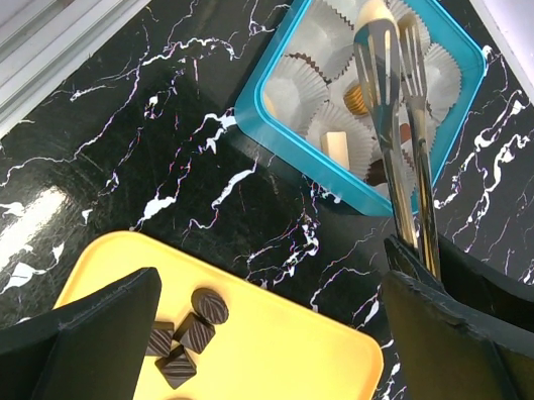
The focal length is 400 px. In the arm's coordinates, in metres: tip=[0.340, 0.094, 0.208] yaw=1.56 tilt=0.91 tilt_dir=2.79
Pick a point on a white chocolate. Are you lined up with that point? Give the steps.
White chocolate: pixel (333, 141)
Spot straight below the gripper: (179, 249)
Error right in the image ≈ 0.134 m
Error up in the image ≈ 0.098 m
Image right, in the arm's axes = (cos(yaw), sin(yaw)) = (cos(1.56), sin(1.56)) = (0.011, 1.000)
Image up, in the arm's axes = (-sin(yaw), cos(yaw)) = (-1.000, 0.011)
Move = error right * image right + error up * image up = 0.134 * (0.011, 1.000) + 0.098 * (-1.000, 0.011) = (-0.097, 0.135) m
Goal = tip + move = (0.340, 0.094) + (-0.097, 0.135) = (0.243, 0.229) m
Length of the move = sqrt((-0.097)^2 + 0.135^2) = 0.166 m
Lined up (within 0.02 m)? 0.166 >= 0.02, so no
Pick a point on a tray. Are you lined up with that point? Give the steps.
Tray: pixel (278, 365)
Spot straight below the gripper: (179, 249)
Error right in the image ≈ 0.091 m
Error up in the image ≈ -0.110 m
Image right, in the arm's axes = (cos(yaw), sin(yaw)) = (cos(1.56), sin(1.56)) = (0.011, 1.000)
Image up, in the arm's axes = (-sin(yaw), cos(yaw)) = (-1.000, 0.011)
Move = error right * image right + error up * image up = 0.091 * (0.011, 1.000) + (-0.110) * (-1.000, 0.011) = (0.111, 0.090) m
Goal = tip + move = (0.340, 0.094) + (0.111, 0.090) = (0.451, 0.184) m
Length of the move = sqrt(0.111^2 + 0.090^2) = 0.143 m
Lined up (within 0.02 m)? 0.143 >= 0.02, so no
